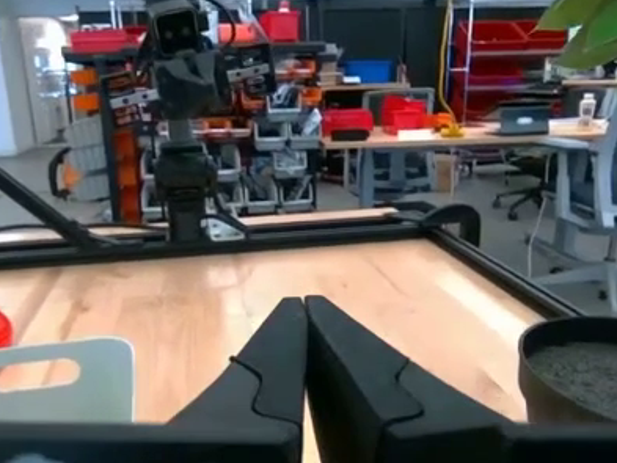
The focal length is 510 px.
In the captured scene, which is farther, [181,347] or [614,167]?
[614,167]

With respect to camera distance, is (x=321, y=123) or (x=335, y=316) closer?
(x=335, y=316)

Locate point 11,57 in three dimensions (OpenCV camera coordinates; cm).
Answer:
(-271.3, -159.9, 433.6)

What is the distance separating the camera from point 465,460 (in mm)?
41

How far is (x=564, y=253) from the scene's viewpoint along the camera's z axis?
2.839m

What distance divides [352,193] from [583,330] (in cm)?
315.1

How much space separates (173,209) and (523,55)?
4.091 meters

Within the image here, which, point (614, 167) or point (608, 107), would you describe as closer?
point (614, 167)

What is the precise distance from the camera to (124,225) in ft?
2.662

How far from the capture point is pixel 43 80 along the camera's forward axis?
180.03 inches

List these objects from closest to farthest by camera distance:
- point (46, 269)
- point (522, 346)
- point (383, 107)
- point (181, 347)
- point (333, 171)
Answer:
point (522, 346)
point (181, 347)
point (46, 269)
point (383, 107)
point (333, 171)

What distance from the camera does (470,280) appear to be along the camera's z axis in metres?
0.653

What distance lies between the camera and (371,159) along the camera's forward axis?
2954 millimetres

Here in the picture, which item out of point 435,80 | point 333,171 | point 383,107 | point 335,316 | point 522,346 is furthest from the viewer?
point 435,80

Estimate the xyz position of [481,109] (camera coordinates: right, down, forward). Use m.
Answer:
(1.336, -0.962, 4.136)

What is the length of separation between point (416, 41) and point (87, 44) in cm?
265.6

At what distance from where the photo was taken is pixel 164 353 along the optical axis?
18.64 inches

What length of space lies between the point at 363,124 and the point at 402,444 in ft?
8.393

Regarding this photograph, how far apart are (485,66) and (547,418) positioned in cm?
424.2

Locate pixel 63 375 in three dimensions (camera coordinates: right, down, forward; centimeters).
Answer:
(-21.9, 12.9, 43.1)

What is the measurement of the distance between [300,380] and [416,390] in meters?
0.015

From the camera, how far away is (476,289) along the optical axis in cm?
62.1

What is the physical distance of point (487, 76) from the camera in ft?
13.453
